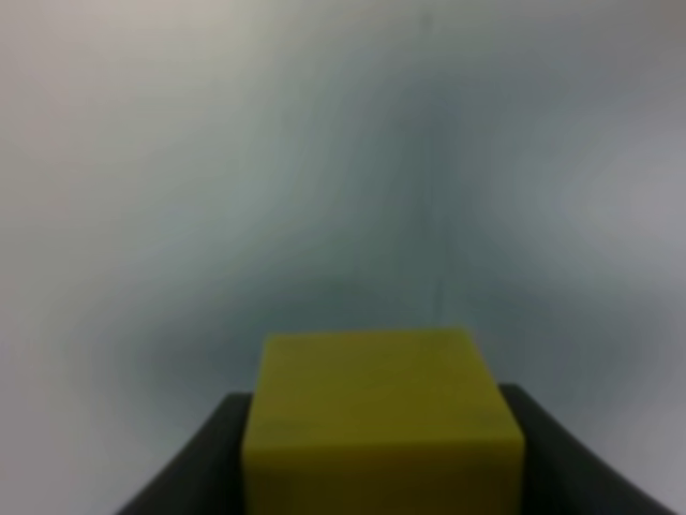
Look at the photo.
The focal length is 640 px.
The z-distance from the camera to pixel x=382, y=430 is 10 cm.
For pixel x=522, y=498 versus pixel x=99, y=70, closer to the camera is pixel x=522, y=498.
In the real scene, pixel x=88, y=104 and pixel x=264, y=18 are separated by 5 cm, point to point.
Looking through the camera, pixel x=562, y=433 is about 9 cm away.
